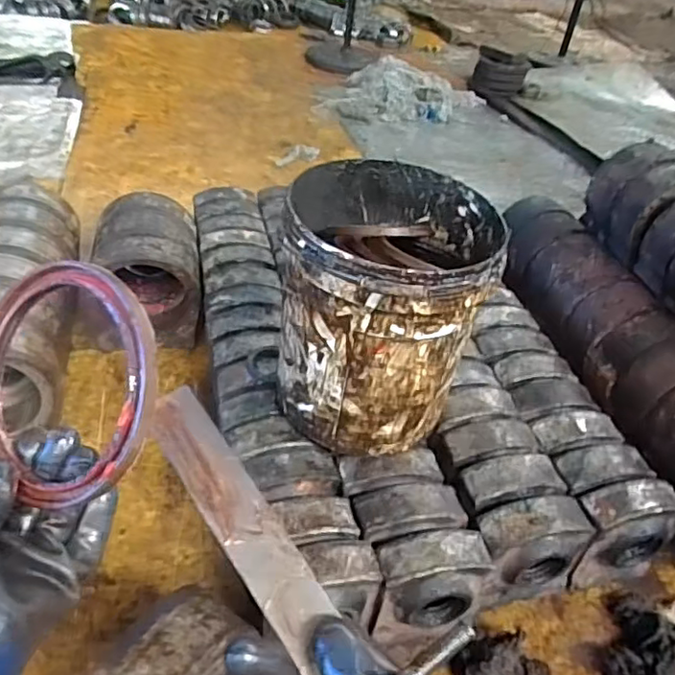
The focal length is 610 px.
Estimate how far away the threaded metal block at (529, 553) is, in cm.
95.1
